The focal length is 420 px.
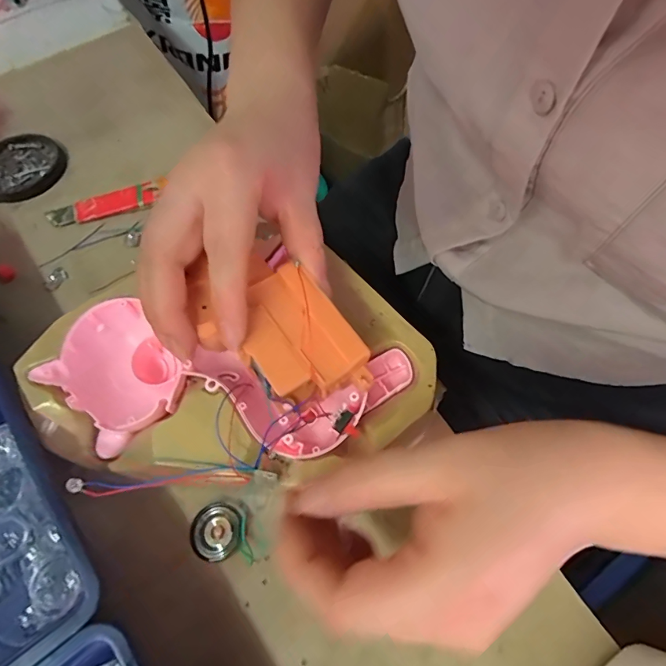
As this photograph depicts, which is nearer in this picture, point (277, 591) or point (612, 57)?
point (612, 57)

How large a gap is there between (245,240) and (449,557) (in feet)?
0.446

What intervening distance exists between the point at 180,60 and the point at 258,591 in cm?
77.8

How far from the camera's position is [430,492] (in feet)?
0.472

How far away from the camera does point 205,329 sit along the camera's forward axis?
0.185 meters

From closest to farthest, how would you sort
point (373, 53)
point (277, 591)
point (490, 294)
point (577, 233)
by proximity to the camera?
point (577, 233), point (277, 591), point (490, 294), point (373, 53)

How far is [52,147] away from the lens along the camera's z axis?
35.7cm

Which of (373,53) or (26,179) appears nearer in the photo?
(26,179)

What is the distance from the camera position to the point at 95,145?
366 millimetres

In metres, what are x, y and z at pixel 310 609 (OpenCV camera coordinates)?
(-0.012, 0.141, 0.214)

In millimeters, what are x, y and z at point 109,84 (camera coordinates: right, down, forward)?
(-213, -238, 401)

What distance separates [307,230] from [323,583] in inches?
5.68

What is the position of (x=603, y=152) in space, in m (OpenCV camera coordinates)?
(0.101, -0.068, 0.157)

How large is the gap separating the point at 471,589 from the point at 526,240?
180 millimetres

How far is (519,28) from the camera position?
0.530 feet

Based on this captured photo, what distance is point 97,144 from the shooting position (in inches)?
14.42

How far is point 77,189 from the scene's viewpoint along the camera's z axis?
34.2 centimetres

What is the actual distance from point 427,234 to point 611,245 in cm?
10.5

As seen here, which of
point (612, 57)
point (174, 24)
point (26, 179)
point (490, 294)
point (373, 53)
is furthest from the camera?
point (373, 53)

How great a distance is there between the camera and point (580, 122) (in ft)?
0.511

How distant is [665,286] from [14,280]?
38.8 centimetres

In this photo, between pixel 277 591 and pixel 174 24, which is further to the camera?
pixel 174 24

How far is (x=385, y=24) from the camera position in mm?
948
